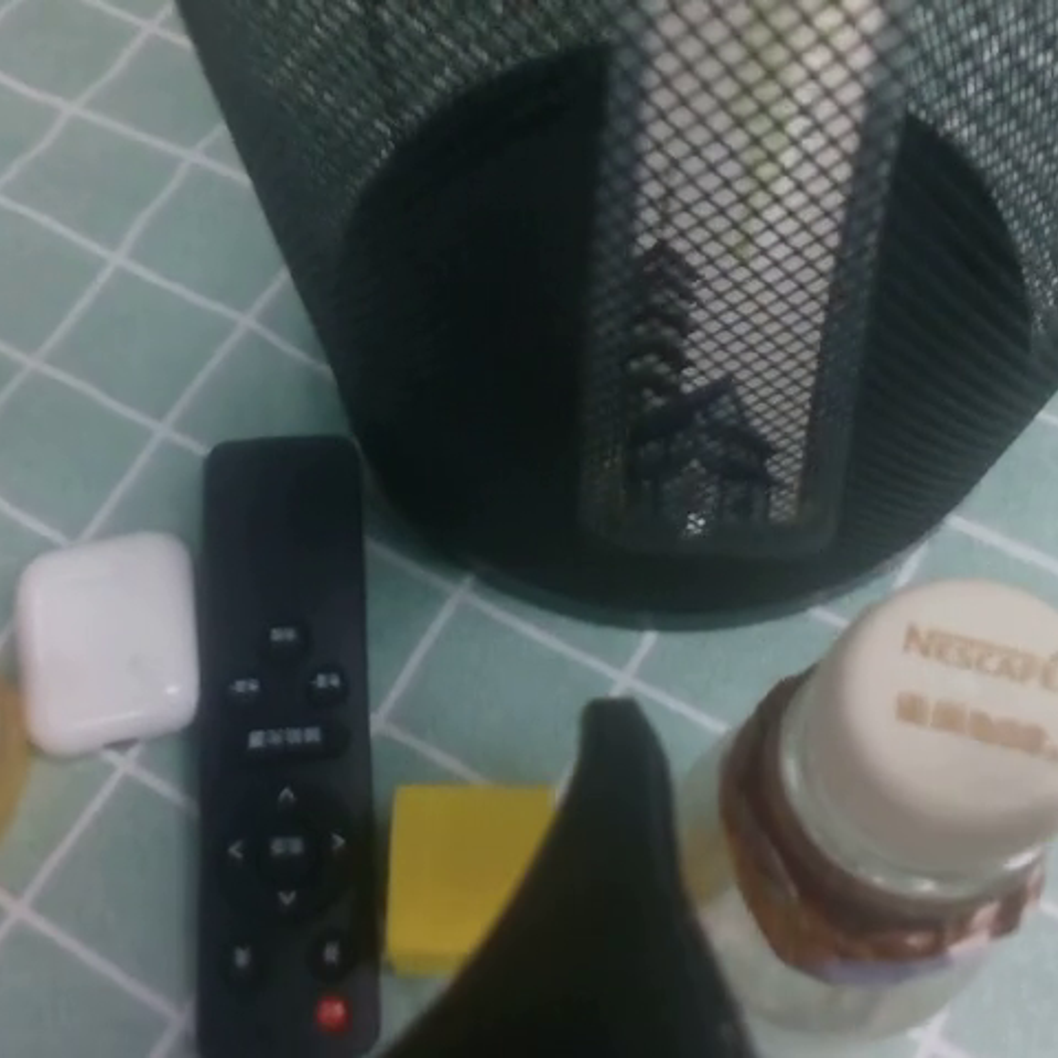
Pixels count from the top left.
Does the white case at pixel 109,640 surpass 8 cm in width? no
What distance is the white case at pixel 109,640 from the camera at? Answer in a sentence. From the lens, the white case at pixel 109,640 is about 33.0 cm away.
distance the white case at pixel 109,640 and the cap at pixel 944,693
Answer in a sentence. The vector from the white case at pixel 109,640 to the cap at pixel 944,693 has a length of 22.8 cm.
